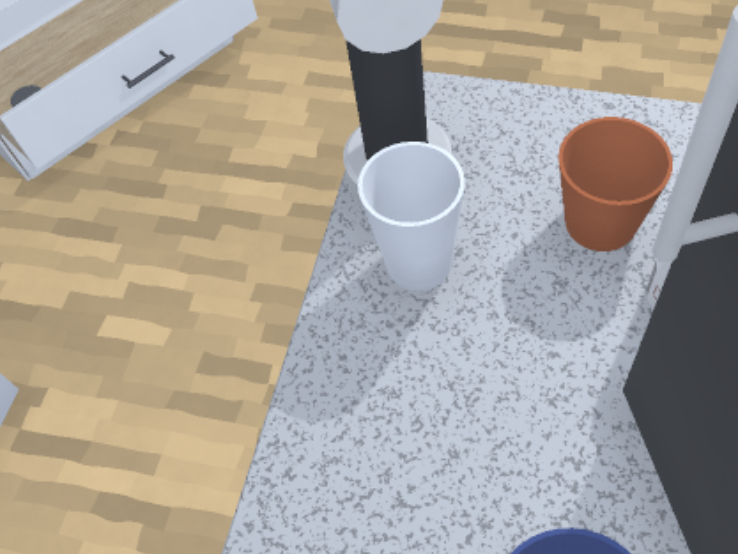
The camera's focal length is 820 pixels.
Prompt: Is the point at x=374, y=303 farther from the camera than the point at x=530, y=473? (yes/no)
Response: Yes

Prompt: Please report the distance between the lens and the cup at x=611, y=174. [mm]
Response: 623 mm

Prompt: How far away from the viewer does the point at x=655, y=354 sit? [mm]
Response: 470 mm

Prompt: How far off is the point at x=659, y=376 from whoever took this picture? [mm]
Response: 473 mm

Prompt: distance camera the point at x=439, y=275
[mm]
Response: 602 mm

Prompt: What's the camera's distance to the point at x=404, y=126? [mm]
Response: 588 mm

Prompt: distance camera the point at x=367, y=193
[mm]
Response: 560 mm

